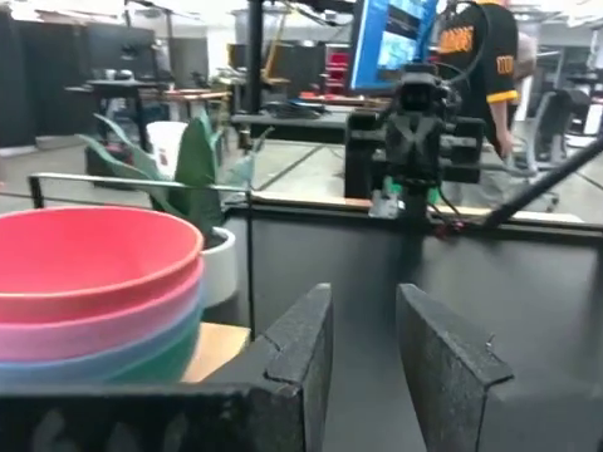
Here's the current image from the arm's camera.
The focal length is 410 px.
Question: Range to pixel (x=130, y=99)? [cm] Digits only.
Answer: 468.9

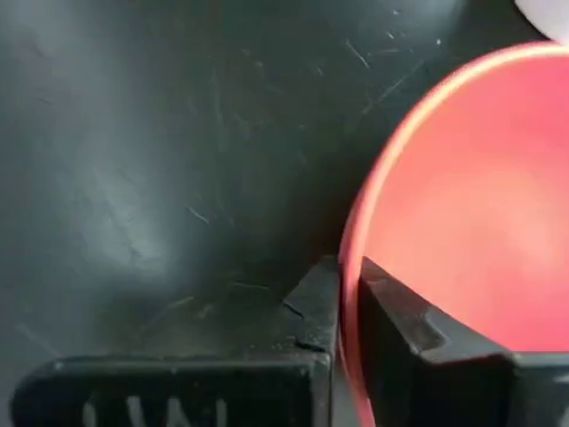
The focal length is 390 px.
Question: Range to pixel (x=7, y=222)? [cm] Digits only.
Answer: 15.8

